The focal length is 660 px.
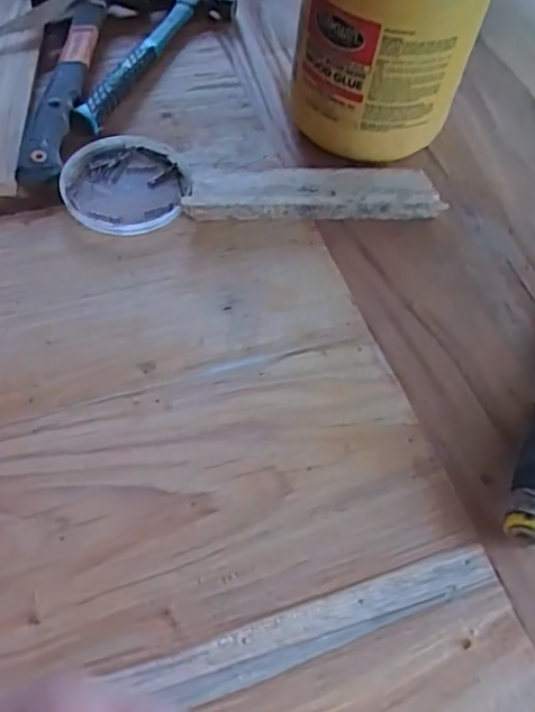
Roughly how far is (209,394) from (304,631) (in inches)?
7.38

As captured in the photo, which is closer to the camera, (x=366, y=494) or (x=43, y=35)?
(x=366, y=494)

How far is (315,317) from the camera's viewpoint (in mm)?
567

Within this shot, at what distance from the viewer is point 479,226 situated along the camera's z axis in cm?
64.8

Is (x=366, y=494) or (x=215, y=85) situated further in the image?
(x=215, y=85)

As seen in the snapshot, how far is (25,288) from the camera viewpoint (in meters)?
0.56

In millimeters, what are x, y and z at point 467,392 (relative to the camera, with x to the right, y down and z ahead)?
(161, 30, 550)

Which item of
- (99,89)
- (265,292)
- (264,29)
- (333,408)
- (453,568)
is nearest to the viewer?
(453,568)

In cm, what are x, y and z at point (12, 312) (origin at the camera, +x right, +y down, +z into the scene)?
(-21.3, -3.6, 54.4)

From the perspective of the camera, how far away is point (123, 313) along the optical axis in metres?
0.55

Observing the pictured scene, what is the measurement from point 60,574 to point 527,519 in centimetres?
31.4

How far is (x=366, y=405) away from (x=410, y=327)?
93 mm

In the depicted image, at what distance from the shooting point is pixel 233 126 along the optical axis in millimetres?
693

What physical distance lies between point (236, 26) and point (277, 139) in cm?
19.7

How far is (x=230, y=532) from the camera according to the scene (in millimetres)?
459

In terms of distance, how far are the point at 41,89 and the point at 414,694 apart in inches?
25.39

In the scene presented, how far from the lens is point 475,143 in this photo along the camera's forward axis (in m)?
0.70

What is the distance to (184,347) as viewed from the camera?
541 mm

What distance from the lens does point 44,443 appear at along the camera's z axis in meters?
0.48

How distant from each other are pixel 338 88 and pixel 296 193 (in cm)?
9.9

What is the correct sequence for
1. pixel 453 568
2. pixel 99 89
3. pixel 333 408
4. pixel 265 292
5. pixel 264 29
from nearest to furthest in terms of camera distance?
pixel 453 568
pixel 333 408
pixel 265 292
pixel 99 89
pixel 264 29

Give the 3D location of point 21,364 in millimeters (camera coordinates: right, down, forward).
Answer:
(-196, 7, 517)

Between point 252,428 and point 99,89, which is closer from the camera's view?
point 252,428
